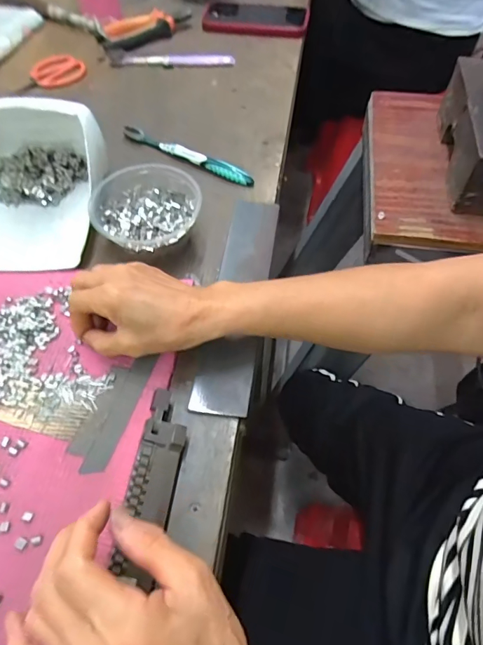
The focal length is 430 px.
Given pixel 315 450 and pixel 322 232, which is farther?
pixel 322 232

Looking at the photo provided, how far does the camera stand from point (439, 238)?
0.508 m

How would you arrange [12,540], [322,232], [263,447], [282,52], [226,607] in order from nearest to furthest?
[226,607]
[12,540]
[282,52]
[322,232]
[263,447]

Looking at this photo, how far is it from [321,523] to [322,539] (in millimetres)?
47

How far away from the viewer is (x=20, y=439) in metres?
0.338

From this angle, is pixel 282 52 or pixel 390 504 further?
pixel 282 52

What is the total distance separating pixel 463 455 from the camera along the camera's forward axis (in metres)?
0.465

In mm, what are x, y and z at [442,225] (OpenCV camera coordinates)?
(241, -116, 515)

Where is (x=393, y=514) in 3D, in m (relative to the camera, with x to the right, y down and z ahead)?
(0.169, 0.213, 0.474)

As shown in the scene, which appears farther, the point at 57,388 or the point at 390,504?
the point at 390,504

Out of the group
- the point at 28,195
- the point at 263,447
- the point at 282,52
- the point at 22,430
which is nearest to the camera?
the point at 22,430

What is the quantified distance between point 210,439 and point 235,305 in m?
0.111

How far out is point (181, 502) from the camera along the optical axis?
1.057 ft

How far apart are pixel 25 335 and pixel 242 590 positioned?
35.7 cm

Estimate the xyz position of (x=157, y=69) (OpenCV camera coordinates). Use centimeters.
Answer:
(-12.4, -37.3, 64.1)

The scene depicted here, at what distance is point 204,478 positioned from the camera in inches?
13.20

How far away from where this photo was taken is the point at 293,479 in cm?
100.4

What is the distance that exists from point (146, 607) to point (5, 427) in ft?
0.662

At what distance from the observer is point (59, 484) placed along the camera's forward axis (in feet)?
1.056

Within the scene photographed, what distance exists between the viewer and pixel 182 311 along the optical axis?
1.088 ft

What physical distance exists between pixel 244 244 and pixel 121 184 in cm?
14.1

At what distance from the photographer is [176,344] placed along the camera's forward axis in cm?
33.6

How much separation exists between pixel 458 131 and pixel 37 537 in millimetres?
613
